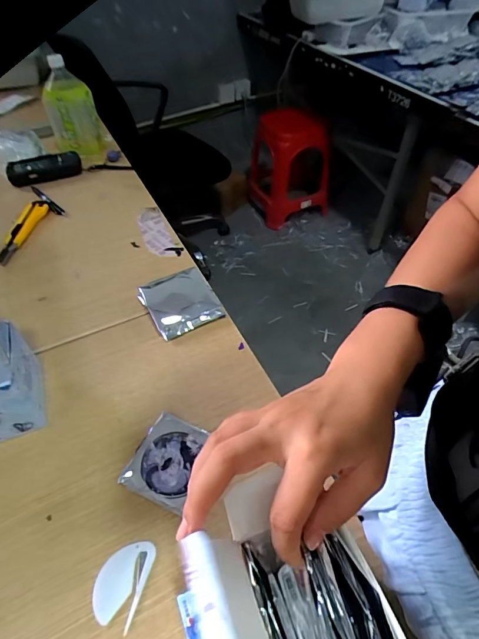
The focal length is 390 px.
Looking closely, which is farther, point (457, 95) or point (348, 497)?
point (457, 95)

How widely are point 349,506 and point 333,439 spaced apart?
41 millimetres

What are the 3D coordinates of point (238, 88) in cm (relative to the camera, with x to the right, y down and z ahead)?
(-0.5, -125.4, 211.5)

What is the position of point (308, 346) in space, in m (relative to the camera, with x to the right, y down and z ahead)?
(0.258, 0.102, 1.452)

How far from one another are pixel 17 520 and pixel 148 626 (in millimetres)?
179

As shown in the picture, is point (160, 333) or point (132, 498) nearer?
point (132, 498)

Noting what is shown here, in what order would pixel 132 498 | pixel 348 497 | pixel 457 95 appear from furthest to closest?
pixel 457 95
pixel 132 498
pixel 348 497

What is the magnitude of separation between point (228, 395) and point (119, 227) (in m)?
0.43

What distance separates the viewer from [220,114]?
7.498ft

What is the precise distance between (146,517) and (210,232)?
1618 mm

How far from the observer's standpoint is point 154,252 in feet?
2.29

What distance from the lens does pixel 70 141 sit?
3.053 feet

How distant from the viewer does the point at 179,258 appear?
0.68 metres

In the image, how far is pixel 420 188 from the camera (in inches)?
66.43

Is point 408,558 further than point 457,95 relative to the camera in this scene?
No

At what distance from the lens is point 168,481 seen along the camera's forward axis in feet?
1.40

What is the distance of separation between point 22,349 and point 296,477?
1.318ft

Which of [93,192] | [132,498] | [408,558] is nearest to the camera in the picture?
[408,558]

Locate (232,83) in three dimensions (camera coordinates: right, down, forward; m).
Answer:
(-0.040, -1.269, 2.093)

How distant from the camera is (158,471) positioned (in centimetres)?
43.4

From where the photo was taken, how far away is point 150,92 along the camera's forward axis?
5.904ft

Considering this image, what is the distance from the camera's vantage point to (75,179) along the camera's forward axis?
88.7 cm

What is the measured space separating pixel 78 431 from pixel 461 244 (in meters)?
0.45
